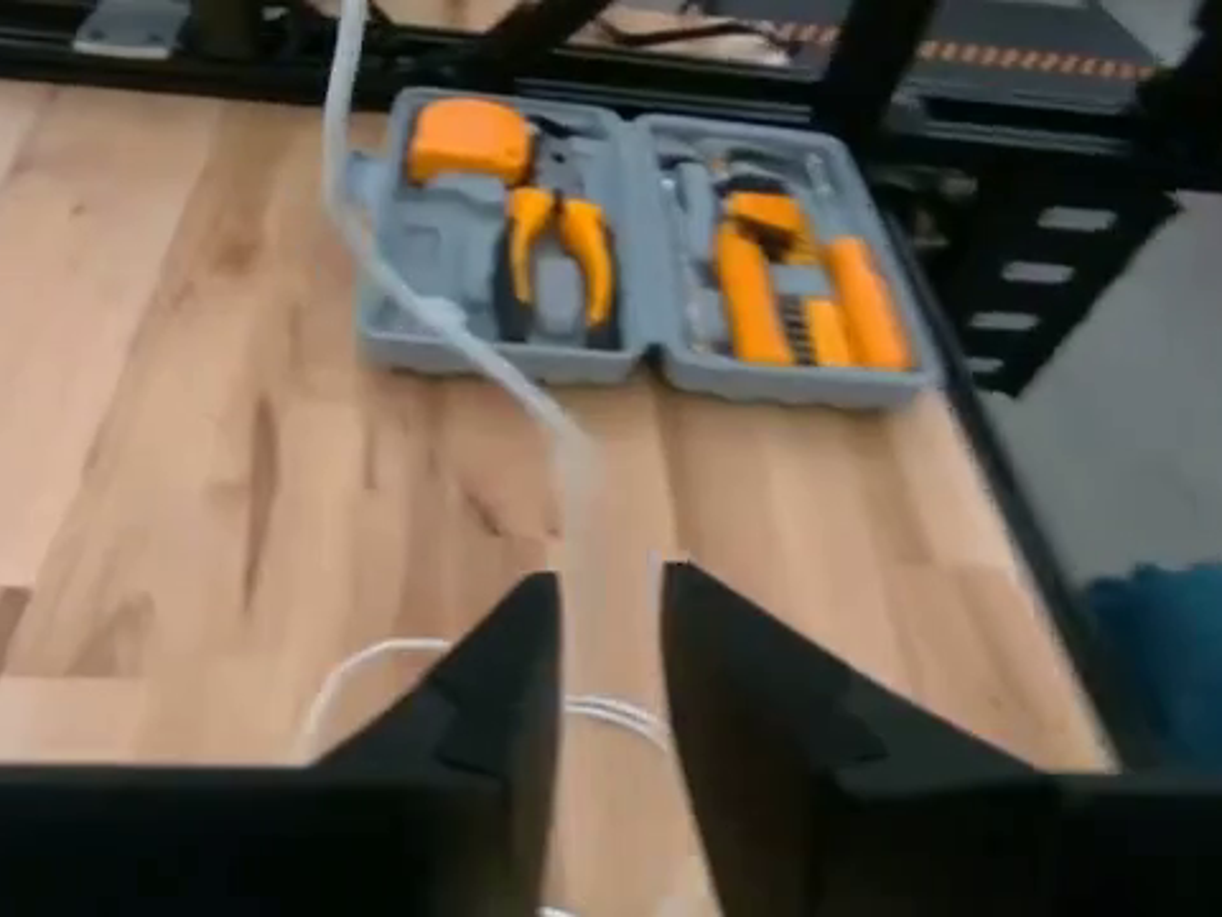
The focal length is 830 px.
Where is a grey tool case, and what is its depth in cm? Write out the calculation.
Location: (436, 220)
Edge pixels: (375, 225), (902, 276)
Apparent size = sqrt((902 - 375)^2 + (276 - 225)^2) = 529 px
Actual size ≈ 25.1 cm
Distance = focal length * actual size / apparent size = 830 * 25.1 / 529 = 39.4 cm
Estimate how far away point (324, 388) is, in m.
0.341
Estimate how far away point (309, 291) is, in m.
0.377
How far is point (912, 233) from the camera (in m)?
0.569
